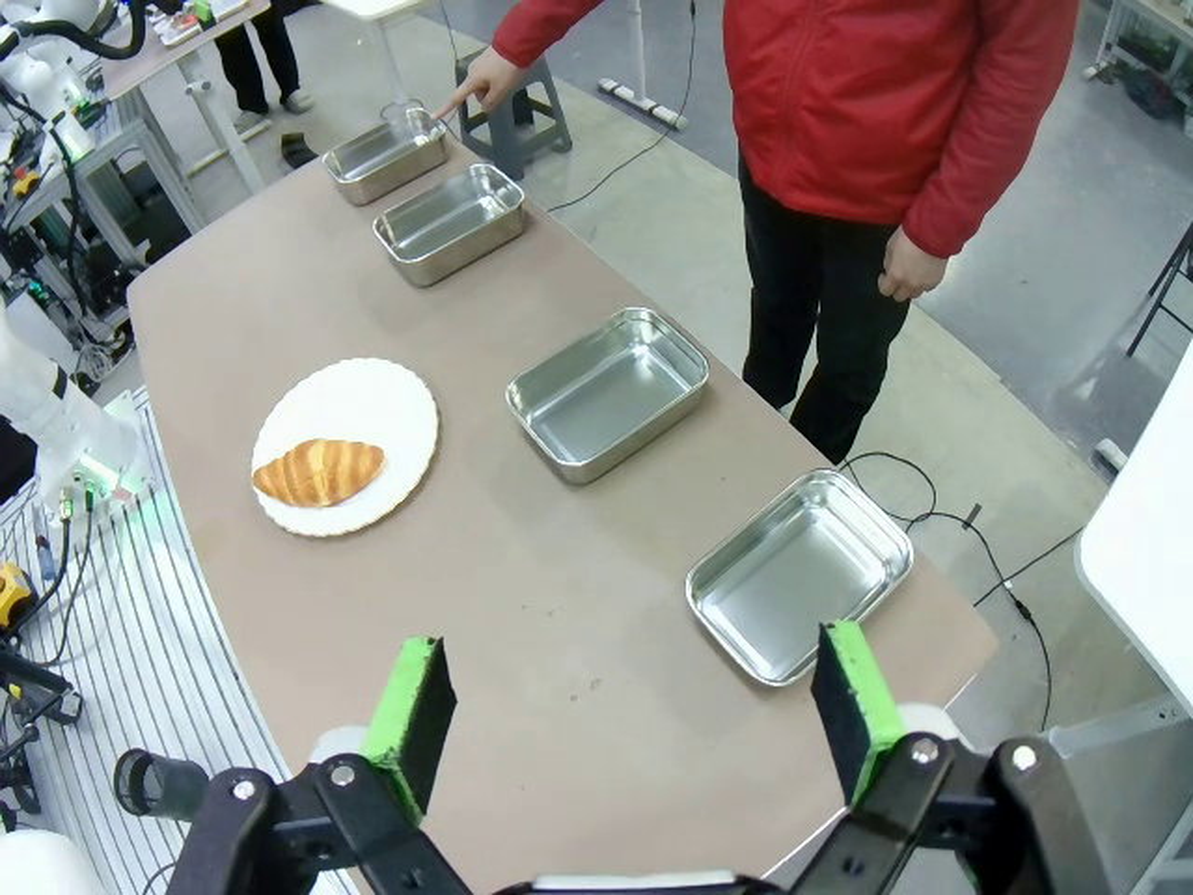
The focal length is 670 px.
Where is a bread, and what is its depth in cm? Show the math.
Position in the image: (321, 474)
Edge pixels: (317, 440), (317, 506)
Size in pixels = 506 - 440 = 66 px
Physical size ≈ 6.7 cm
Distance = focal length × physical size / size in pixels = 670 × 6.7 / 66 = 68.0 cm
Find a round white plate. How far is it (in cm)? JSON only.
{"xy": [366, 399], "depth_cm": 73.3}
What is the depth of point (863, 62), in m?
0.608
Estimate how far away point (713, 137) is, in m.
2.362
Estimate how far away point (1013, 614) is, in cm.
137.1
